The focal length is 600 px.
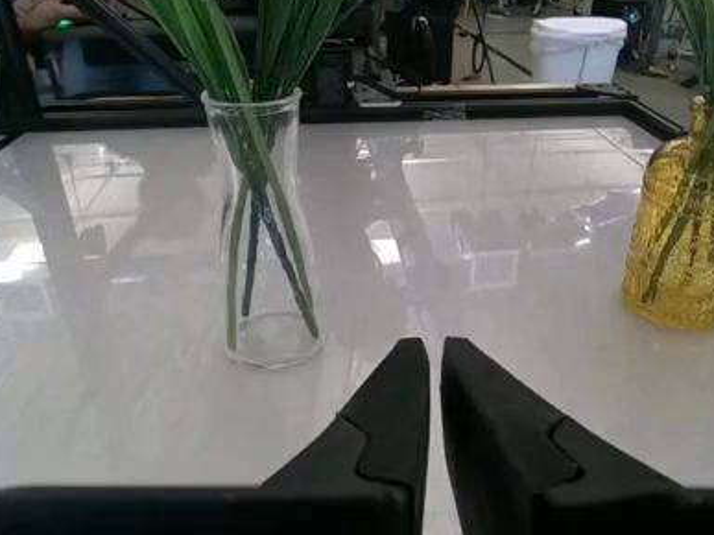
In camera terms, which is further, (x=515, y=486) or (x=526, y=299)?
(x=526, y=299)

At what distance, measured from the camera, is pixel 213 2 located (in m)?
0.249

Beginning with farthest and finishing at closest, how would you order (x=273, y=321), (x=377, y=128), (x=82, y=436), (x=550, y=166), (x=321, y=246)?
(x=377, y=128), (x=550, y=166), (x=321, y=246), (x=273, y=321), (x=82, y=436)

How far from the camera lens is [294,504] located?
0.114 ft

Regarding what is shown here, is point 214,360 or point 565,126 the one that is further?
point 565,126

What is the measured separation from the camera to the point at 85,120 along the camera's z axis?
0.713 m

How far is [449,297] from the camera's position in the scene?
395 millimetres

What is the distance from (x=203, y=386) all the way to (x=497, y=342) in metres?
0.171

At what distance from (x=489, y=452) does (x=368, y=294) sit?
32.9cm

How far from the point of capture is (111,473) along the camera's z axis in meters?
0.275

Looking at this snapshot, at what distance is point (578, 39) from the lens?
3263mm

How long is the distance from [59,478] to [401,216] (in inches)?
12.45

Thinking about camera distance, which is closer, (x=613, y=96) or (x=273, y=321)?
(x=273, y=321)

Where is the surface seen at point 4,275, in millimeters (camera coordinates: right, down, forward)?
(-250, 6, 427)

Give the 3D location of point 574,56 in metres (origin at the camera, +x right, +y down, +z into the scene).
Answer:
(1.237, -1.197, 3.300)

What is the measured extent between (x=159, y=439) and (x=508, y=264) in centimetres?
26.2

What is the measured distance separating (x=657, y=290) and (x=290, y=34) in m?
0.262

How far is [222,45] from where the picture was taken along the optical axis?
25.8cm

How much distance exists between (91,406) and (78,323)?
0.270 ft

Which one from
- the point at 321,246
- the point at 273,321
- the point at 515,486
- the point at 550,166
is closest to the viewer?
the point at 515,486

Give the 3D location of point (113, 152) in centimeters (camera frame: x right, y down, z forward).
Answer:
(-25.9, -12.3, 63.7)

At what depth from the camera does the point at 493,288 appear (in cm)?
40.2

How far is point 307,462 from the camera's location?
0.062 meters
